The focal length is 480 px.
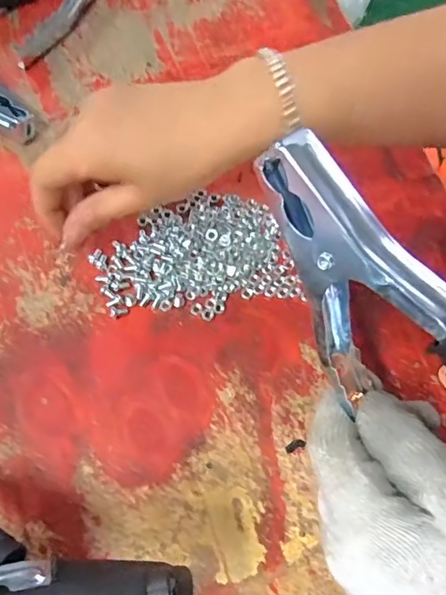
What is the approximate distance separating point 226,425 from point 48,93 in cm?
29.5

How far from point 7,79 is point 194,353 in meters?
0.270

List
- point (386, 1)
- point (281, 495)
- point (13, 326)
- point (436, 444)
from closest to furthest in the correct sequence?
point (436, 444)
point (281, 495)
point (13, 326)
point (386, 1)

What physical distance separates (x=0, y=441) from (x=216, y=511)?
0.137 meters

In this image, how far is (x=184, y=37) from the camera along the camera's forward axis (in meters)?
0.424

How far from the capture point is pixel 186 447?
0.934 feet

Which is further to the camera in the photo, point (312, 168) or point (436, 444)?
point (436, 444)

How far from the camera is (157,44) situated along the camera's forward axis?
0.420m

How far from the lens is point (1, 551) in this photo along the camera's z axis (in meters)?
0.186

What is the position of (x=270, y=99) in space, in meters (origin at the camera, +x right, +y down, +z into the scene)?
(0.022, -0.096, 0.255)

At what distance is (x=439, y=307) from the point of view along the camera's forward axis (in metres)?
0.165

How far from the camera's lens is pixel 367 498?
187 mm

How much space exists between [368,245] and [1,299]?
0.803 ft

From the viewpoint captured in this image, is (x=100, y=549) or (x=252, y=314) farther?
(x=252, y=314)

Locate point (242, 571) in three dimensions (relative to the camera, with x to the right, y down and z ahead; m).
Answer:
(0.011, 0.156, 0.259)

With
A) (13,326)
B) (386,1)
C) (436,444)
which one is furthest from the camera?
(386,1)

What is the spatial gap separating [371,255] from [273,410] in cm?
15.5

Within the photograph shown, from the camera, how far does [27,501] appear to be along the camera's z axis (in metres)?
0.265

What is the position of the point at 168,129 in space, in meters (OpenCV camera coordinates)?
(-0.028, -0.083, 0.255)

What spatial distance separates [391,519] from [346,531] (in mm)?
18

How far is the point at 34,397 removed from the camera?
0.289 metres

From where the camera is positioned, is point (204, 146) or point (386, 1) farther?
point (386, 1)

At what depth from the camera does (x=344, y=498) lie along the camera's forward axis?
7.45 inches
